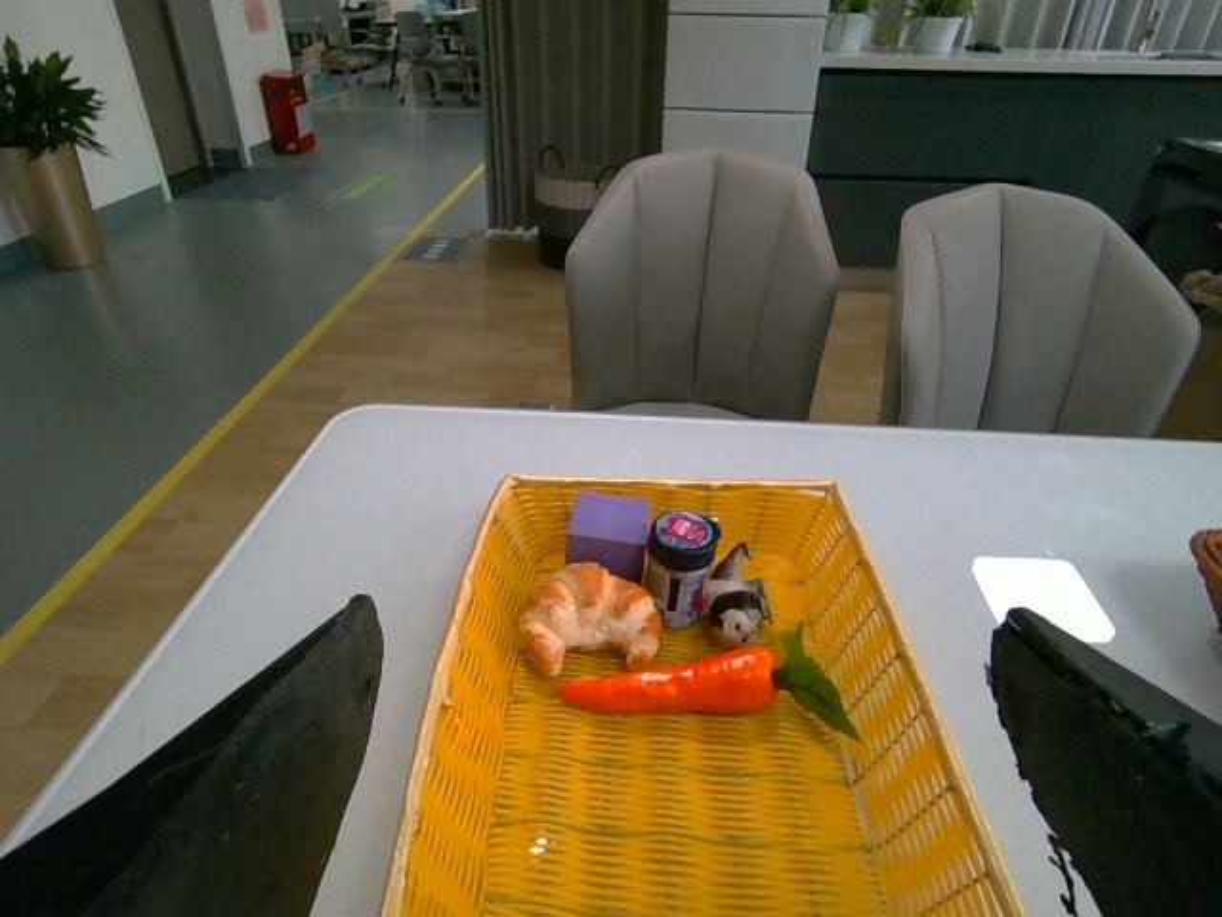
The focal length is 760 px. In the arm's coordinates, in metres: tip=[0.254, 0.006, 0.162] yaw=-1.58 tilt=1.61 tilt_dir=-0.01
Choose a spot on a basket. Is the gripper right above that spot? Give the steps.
Basket: at (545, 807)
Going straight down, the gripper lands: below the picture
Gap right in the picture ≈ -0.036 m
Gap up in the picture ≈ 0.219 m
Picture right, in the arm's axes = (cos(yaw), sin(yaw)) = (cos(-1.58), sin(-1.58)) = (-0.009, -1.000)
Picture up, in the arm's axes = (-sin(yaw), cos(yaw)) = (1.000, -0.009)
Move = gap right × picture right + gap up × picture up = -0.036 × (-0.009, -1.000) + 0.219 × (1.000, -0.009) = (0.219, 0.034) m
Target = tip + move = (0.254, 0.006) + (0.219, 0.034) = (0.473, 0.040) m
Length of the move = √(0.219² + 0.034²) = 0.222 m
Lined up (within 0.02 m)? 0.222 ≥ 0.02, so no
